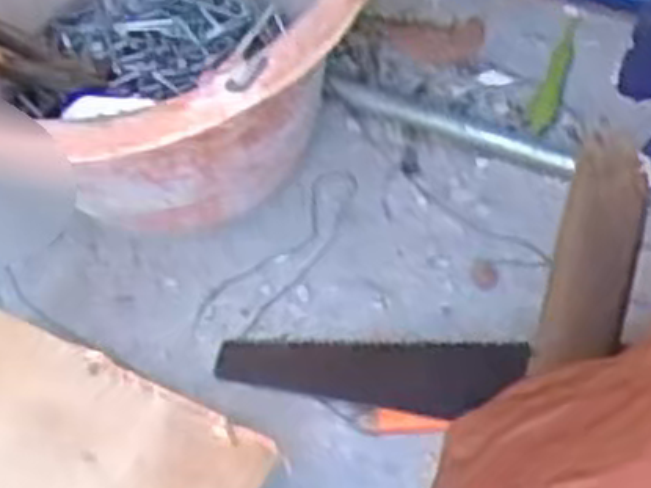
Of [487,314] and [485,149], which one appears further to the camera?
[485,149]

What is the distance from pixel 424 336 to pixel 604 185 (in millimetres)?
149

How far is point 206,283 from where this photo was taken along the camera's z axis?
0.616 meters

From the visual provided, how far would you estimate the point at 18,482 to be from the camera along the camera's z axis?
0.494 meters

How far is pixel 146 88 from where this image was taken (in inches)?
24.82

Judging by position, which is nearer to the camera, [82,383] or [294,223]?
[82,383]

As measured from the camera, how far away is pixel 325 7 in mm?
490

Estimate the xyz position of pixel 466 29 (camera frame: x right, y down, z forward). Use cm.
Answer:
(8.1, -12.3, 69.9)

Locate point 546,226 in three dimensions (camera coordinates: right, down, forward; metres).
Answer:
(0.112, -0.009, 0.626)

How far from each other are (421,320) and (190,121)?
0.178 metres

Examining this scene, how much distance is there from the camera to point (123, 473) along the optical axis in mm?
493

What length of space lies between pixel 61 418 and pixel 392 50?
0.307m

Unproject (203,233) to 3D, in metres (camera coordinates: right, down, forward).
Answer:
(-0.063, -0.006, 0.631)

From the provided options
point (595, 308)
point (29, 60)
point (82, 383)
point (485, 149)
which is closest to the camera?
point (595, 308)

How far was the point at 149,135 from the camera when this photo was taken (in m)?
0.475

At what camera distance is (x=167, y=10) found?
67.1cm

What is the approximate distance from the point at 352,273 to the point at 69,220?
14.9cm

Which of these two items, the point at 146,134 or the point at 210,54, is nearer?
the point at 146,134

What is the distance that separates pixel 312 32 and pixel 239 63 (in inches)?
1.35

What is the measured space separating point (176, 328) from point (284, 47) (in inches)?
7.10

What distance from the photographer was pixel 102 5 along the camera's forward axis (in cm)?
66.8

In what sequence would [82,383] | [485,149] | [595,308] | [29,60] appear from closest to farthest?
1. [595,308]
2. [82,383]
3. [29,60]
4. [485,149]

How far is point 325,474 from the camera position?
551 mm
